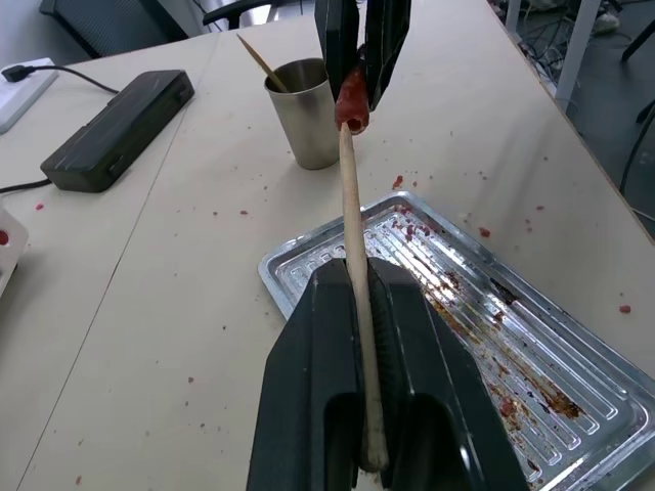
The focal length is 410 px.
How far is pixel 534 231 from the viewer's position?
11.27 inches

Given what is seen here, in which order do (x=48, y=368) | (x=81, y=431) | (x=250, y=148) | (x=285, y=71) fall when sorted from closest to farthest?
(x=81, y=431) < (x=48, y=368) < (x=285, y=71) < (x=250, y=148)

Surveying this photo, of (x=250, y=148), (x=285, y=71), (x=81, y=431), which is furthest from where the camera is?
(x=250, y=148)

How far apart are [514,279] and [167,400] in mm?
231

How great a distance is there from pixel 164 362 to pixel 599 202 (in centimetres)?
33.2

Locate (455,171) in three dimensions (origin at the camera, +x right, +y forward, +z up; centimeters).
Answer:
(11.1, 34.5, 6.5)

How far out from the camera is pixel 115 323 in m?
0.306

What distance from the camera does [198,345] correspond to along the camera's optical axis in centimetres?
27.7

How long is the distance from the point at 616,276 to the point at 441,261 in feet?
0.349

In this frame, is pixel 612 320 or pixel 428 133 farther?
pixel 428 133

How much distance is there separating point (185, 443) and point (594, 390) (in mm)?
224

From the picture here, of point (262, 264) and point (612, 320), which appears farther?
point (262, 264)

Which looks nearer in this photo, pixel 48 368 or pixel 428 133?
pixel 48 368

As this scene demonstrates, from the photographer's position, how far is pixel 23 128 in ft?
1.978

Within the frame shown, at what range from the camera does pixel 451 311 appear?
251 millimetres

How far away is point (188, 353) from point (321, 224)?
141 millimetres

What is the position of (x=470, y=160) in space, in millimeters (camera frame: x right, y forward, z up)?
(126, 352, 76)

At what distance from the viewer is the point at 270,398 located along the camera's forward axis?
6.2cm

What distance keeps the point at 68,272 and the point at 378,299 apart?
370mm

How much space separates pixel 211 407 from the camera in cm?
24.6

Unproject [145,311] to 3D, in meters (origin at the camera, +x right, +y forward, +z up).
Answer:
(-0.139, 0.308, -0.050)

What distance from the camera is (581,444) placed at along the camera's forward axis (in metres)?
0.185

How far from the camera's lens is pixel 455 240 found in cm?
28.3
